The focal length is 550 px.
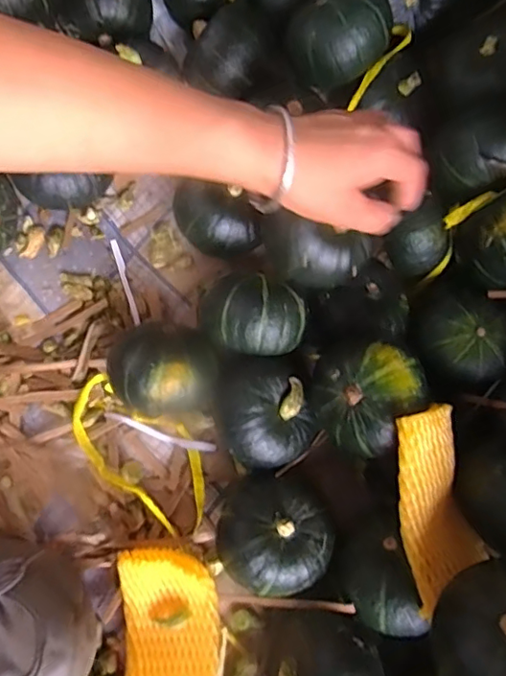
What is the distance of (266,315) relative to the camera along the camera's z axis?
0.423 meters

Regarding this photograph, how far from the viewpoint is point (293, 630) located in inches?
16.50

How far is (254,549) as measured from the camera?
407 mm

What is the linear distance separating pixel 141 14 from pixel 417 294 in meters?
0.360

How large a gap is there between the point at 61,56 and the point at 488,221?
0.335 m

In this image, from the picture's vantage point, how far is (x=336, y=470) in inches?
18.94

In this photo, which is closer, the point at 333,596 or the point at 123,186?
the point at 333,596

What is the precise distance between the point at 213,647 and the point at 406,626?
145mm

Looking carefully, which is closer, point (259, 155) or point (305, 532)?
point (259, 155)

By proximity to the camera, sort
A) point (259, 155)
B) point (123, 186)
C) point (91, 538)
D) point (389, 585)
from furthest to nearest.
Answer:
1. point (123, 186)
2. point (91, 538)
3. point (389, 585)
4. point (259, 155)

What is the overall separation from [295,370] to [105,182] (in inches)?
9.79

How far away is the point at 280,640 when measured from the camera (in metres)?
0.426

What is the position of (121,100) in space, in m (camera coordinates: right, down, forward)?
(-0.066, -0.119, 0.265)

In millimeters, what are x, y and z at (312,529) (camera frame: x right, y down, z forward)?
(45, 143, 423)

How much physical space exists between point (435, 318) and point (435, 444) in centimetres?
12.0

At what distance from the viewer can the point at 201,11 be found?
1.622 feet

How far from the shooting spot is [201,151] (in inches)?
11.63

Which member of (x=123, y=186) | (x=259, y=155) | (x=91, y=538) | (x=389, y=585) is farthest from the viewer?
(x=123, y=186)

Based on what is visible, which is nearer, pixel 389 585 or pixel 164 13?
pixel 389 585

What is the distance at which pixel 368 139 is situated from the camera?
0.328 meters

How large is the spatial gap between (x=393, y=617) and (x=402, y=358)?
17.9 cm

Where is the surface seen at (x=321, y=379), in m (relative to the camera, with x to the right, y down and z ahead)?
(0.052, 0.030, 0.421)

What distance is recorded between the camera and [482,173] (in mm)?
440
